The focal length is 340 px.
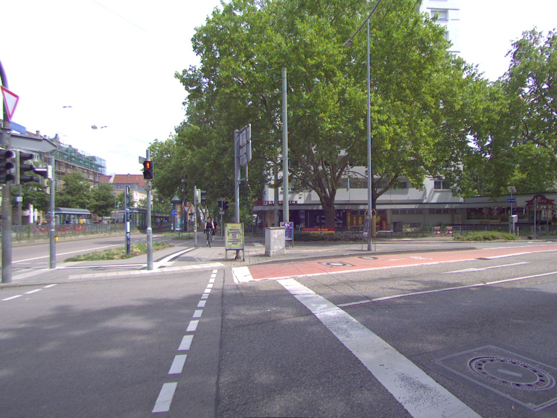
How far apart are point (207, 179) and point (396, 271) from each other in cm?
4212

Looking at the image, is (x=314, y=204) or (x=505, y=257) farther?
(x=314, y=204)

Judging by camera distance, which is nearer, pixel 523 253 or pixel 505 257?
pixel 505 257

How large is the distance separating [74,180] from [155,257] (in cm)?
7053

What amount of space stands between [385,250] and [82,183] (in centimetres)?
7347

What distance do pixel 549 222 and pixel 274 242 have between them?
112 feet

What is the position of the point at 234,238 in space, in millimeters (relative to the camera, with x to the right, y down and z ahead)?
(-1504, 955, 11710)

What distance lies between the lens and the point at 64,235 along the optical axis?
28.7 meters

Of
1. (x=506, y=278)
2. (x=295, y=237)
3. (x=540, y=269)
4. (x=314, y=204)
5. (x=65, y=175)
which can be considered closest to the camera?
(x=506, y=278)

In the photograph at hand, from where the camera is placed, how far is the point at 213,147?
2705cm

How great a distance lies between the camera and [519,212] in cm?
4083

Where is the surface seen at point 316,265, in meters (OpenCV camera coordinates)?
(1.22, 1.73, 10.97)

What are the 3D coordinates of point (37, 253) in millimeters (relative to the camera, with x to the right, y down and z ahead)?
(-11522, 2039, 16498)

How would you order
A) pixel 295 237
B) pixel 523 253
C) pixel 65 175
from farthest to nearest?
pixel 65 175 > pixel 295 237 > pixel 523 253

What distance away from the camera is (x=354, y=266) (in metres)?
10.8

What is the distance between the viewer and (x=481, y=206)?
44579 millimetres

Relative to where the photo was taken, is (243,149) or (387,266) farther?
(243,149)

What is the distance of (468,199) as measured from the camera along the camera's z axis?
142 ft

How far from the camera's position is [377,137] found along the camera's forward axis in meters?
19.8

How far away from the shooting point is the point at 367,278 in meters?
8.49

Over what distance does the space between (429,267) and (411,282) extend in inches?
119

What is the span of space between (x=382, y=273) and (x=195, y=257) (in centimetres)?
663

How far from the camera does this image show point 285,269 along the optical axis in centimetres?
1014
